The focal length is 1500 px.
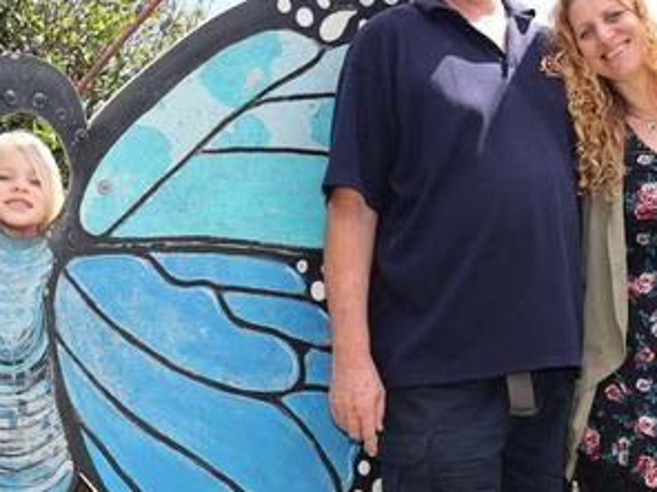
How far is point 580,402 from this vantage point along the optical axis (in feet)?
11.0

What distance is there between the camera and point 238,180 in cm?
387

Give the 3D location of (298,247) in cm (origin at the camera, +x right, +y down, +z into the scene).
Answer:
(-8, 0, 387)

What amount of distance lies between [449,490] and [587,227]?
690 mm

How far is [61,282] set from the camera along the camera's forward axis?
3782 millimetres

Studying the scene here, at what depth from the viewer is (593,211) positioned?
3.40m

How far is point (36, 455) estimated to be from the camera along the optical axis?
377 cm

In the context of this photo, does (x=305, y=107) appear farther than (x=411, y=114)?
Yes

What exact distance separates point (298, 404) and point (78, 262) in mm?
658

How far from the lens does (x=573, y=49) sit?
136 inches

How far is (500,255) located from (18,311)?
1.25m

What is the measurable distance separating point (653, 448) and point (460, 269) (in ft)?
1.97

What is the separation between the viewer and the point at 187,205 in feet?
12.7

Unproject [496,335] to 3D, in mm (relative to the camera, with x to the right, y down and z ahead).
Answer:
(363, 195, 3230)

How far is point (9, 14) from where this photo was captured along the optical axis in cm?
800

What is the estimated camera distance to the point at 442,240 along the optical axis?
327 centimetres

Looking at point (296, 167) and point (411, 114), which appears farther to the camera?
point (296, 167)

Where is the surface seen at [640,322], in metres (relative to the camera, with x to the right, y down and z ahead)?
(0.71, 0.18, 3.39)

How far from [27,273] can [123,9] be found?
19.5 ft

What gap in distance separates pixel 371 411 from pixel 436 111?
67 cm
